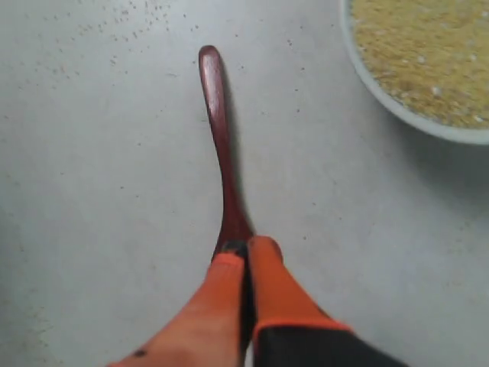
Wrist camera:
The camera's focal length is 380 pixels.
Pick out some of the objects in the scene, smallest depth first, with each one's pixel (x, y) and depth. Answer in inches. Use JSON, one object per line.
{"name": "white bowl", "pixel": [429, 126], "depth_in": 6.8}
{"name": "dark red wooden spoon", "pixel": [235, 225], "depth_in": 9.2}

